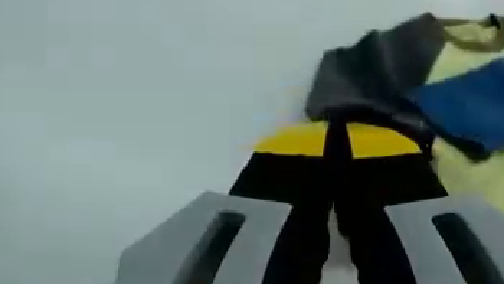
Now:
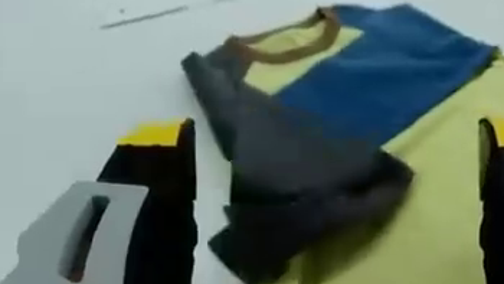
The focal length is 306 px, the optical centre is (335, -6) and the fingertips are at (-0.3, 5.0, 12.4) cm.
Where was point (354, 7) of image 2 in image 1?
out of view
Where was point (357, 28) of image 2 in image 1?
out of view
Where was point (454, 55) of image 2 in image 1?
out of view
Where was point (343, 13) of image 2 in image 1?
out of view
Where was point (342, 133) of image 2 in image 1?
[496, 122]
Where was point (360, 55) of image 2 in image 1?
out of view
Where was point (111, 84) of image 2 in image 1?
[305, 19]
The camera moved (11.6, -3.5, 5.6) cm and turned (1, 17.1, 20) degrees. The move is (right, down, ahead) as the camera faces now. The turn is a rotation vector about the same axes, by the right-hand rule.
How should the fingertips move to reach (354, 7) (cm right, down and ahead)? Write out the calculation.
In image 1: out of view, so can't triangulate
Depth ≈ 38.8 cm
Right of the camera = (x − centre x) × depth / focal length = (354 − 335) × 38.8 / 306 = 2.4 cm
Down from the camera = (y − centre y) × depth / focal length = (7 − (-6)) × 38.8 / 306 = 1.6 cm
From the fingertips = (right, down, depth) − fingertips = (2.4, 1.6, 38.8) − (-0.3, 5.0, 12.4) = (2.7, -3.4, 26.4) cm
Between the fingers? no
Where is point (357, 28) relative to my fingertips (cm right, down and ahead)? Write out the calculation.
In image 1: out of view, so can't triangulate
Depth ≈ 35.1 cm
Right of the camera = (x − centre x) × depth / focal length = (357 − 335) × 35.1 / 306 = 2.5 cm
Down from the camera = (y − centre y) × depth / focal length = (28 − (-6)) × 35.1 / 306 = 3.9 cm
From the fingertips = (right, down, depth) − fingertips = (2.5, 3.9, 35.1) − (-0.3, 5.0, 12.4) = (2.8, -1.1, 22.7) cm
Between the fingers? no
